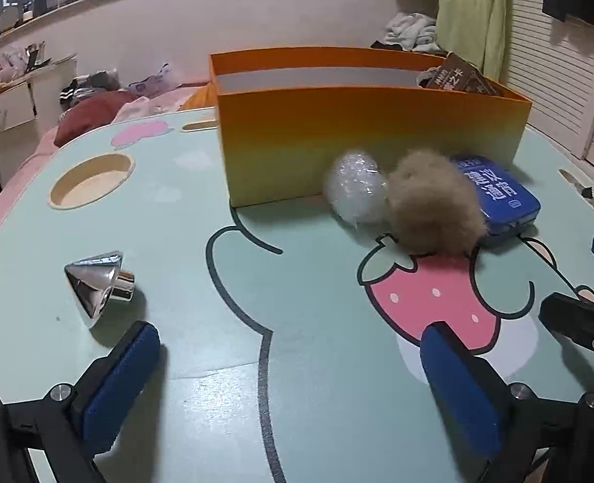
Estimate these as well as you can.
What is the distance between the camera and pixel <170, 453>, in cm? 8.1 centimeters
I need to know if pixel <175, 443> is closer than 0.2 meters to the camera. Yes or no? yes
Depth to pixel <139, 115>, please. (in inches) 21.2 inches
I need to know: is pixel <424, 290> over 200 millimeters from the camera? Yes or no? no
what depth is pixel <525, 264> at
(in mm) 148 millimeters
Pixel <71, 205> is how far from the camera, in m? 0.181 meters
